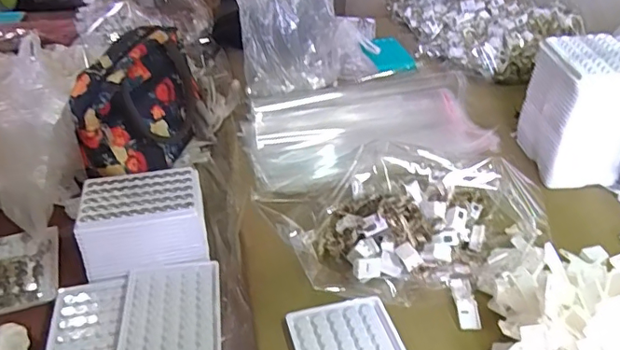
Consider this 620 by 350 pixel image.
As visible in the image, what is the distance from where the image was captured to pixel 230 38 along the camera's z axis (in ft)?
3.194

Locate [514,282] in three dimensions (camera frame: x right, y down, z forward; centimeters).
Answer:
(19.7, 10.4, 49.6)

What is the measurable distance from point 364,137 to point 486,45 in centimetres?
30.8

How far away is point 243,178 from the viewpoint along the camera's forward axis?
0.680 meters

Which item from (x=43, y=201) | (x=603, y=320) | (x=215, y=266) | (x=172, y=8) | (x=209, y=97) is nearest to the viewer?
(x=603, y=320)

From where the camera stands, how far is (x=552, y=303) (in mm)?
420

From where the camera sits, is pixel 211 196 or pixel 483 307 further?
pixel 211 196

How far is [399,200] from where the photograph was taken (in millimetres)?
535

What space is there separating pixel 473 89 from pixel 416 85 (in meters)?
0.138

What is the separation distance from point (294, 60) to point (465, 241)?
1.543 feet

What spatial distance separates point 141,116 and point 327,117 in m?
0.263

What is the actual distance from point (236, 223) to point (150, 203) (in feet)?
0.330

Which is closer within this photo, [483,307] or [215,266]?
[483,307]

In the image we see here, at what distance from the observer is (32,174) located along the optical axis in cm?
61.9

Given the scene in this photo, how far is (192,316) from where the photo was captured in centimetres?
52.3

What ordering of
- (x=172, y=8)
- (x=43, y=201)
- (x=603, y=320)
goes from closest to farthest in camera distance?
(x=603, y=320), (x=43, y=201), (x=172, y=8)

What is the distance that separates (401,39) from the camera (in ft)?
3.553

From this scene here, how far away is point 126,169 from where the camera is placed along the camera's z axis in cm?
65.4

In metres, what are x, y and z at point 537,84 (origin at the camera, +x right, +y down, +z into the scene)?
(0.305, -0.121, 0.693)

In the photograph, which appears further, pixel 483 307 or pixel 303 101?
pixel 303 101

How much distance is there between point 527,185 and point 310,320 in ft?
0.820

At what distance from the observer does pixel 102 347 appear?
1.636ft

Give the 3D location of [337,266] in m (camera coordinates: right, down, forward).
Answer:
(0.030, 0.097, 0.553)
